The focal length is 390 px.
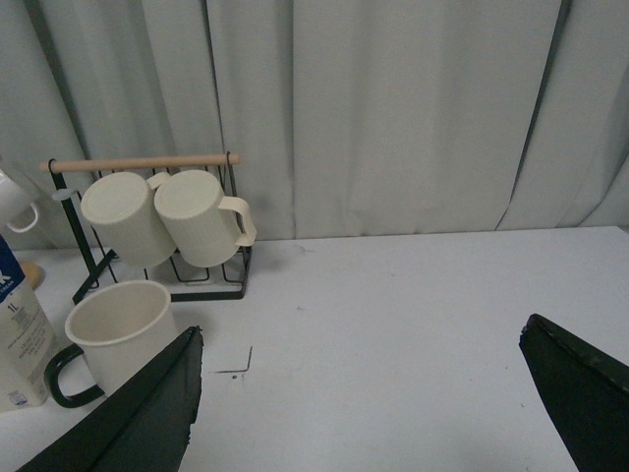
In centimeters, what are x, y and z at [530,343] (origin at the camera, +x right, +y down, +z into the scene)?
(5.2, 2.5, 9.5)

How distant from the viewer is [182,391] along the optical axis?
0.09 metres

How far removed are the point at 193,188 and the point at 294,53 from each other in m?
0.20

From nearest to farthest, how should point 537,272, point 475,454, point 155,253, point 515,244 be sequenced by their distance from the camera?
1. point 475,454
2. point 155,253
3. point 537,272
4. point 515,244

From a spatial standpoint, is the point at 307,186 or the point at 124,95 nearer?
the point at 124,95

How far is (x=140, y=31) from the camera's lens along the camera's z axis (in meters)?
0.46

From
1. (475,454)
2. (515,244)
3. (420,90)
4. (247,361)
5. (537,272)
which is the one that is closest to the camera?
(475,454)

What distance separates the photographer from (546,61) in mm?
499

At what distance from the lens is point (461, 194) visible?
60.6cm

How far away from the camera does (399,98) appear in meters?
0.52

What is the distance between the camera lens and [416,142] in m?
0.55

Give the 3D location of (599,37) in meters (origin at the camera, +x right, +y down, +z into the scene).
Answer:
(0.346, -0.247, 0.473)

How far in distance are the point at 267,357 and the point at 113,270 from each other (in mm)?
297

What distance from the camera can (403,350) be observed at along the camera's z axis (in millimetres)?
442

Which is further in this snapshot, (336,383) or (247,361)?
(247,361)

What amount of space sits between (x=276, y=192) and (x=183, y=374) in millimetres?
516

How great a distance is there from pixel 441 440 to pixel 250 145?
0.42m

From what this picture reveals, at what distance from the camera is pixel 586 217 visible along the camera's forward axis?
25.87 inches

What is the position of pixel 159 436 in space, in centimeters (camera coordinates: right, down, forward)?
(-3.1, 3.9, 7.7)

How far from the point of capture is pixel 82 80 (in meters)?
0.50

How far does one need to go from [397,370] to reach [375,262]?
0.21 m

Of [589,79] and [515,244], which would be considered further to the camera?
[515,244]

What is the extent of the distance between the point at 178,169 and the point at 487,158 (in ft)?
1.43
